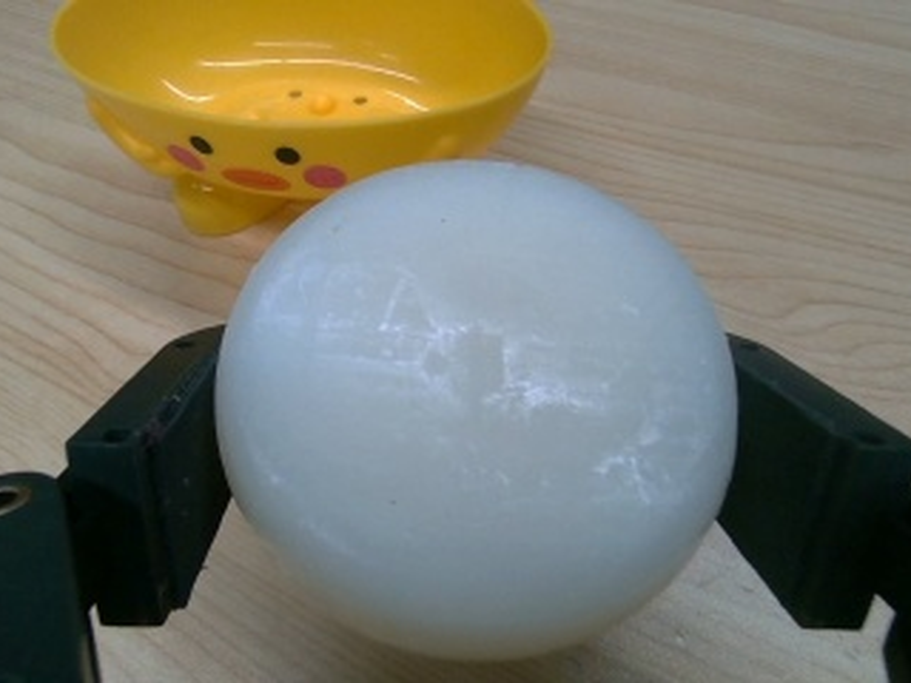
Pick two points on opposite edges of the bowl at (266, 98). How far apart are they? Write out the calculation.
True span ~ 10.2 cm
Edge pixels: (92, 116), (513, 116)
Span in the image = 513 - 92 = 421 px
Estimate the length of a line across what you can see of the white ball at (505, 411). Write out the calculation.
True span ~ 6.2 cm
Edge pixels: (217, 411), (735, 411)
Span in the image = 735 - 217 = 518 px
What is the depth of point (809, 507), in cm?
7.3
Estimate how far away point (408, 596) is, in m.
0.065
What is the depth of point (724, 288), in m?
0.170
